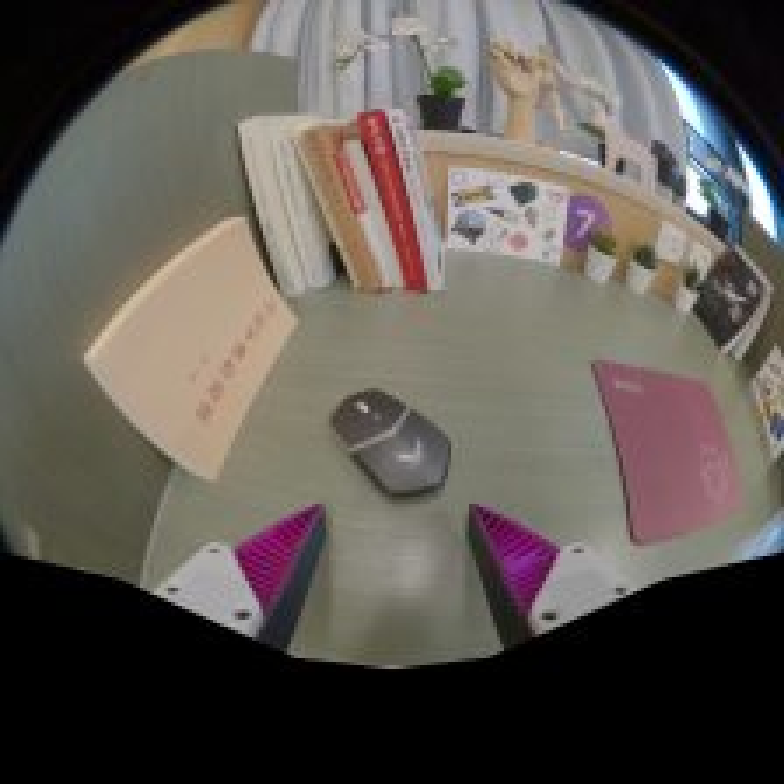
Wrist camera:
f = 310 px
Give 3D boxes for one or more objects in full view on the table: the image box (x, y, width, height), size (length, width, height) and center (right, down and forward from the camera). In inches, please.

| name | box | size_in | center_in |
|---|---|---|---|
| black computer mouse | [329, 388, 123, 106] | [3.9, 2.1, 1.2] | [-0.1, 1.6, 9.0] |

